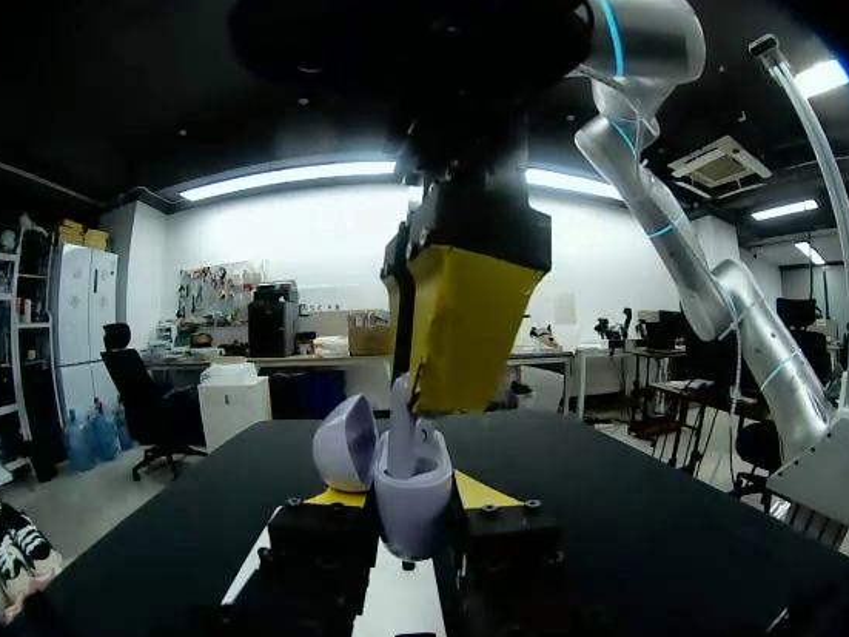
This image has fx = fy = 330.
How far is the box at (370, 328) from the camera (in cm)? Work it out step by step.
Actual size ≈ 33.3 cm
Opposite edges: (370, 312), (370, 355)
Size in pixels = 355 - 312 = 43 px
Depth = focal length × actual size / size in pixels = 330 × 33.3 / 43 = 255.6 cm
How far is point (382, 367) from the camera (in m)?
3.030
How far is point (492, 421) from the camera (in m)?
0.653
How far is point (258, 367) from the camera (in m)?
2.482
